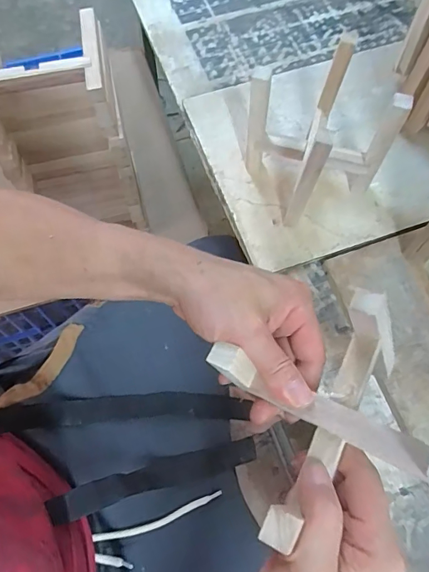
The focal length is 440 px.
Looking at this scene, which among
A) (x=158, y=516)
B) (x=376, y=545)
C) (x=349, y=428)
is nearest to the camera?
(x=376, y=545)

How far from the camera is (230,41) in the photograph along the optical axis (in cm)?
69.5

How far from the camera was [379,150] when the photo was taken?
49.4 cm

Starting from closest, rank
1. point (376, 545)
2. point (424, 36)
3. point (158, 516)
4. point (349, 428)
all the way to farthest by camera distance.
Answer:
point (376, 545) → point (349, 428) → point (158, 516) → point (424, 36)

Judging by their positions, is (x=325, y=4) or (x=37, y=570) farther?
(x=325, y=4)

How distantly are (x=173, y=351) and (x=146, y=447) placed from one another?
0.355 ft

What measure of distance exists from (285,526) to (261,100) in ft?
1.337

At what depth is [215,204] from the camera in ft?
4.145

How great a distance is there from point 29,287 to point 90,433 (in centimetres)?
19.8

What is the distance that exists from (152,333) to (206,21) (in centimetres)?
52.3

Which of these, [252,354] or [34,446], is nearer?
[252,354]

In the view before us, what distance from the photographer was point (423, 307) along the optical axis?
495 mm

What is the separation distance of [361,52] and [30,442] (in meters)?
0.697

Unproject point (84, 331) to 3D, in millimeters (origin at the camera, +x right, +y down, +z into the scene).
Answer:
(-152, 54, 515)

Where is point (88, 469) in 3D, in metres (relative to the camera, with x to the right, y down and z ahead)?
(-0.128, 0.187, 0.448)

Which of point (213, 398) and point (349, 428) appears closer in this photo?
point (349, 428)

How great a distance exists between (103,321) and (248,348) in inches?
10.88

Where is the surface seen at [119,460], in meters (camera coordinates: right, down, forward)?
(-0.098, 0.180, 0.455)

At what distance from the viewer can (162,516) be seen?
43.8 centimetres

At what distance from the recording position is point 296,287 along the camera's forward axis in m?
0.314

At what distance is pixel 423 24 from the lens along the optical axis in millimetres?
489

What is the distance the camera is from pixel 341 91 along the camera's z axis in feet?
2.077

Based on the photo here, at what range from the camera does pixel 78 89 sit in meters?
0.531
